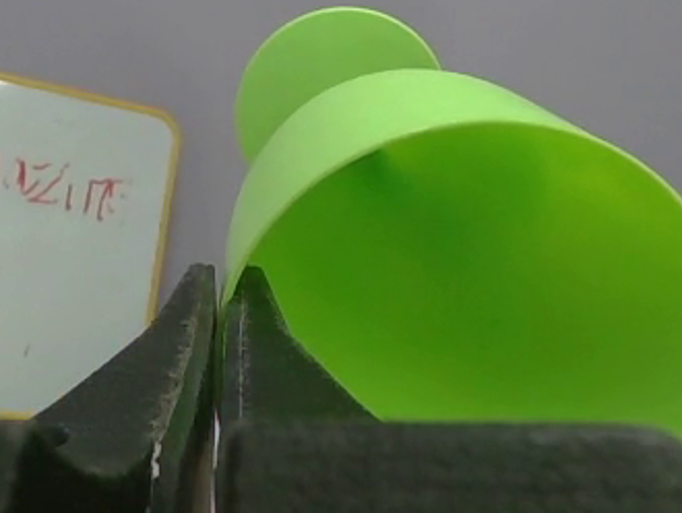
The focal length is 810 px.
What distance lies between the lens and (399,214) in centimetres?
20.4

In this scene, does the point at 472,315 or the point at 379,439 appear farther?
the point at 472,315

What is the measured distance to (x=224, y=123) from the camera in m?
0.773

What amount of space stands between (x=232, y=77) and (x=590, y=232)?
2.053ft

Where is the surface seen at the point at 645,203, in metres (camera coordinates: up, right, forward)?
(0.010, 0.055, 0.151)

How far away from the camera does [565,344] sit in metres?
0.178

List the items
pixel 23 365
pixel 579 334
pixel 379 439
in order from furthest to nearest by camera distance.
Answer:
pixel 23 365
pixel 579 334
pixel 379 439

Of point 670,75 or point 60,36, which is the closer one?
point 670,75

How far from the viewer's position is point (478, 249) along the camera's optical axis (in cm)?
19.7

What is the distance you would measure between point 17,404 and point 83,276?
0.116 m

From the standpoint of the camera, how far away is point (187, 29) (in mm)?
750

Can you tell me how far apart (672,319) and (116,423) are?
112mm

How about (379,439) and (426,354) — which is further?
(426,354)

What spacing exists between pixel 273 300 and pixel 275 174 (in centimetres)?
2.7

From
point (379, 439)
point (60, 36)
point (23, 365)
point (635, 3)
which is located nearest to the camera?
point (379, 439)

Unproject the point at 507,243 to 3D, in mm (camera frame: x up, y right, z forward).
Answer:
(3, 38, 192)

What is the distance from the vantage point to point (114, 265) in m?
0.692

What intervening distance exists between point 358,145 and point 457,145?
74 mm

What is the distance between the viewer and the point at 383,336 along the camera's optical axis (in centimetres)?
19.3

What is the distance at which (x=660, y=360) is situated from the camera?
157 millimetres

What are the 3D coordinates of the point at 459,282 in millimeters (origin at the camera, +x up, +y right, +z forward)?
(-6, 28, 197)

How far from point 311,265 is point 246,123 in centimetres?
10.0

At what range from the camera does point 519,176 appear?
0.609 ft
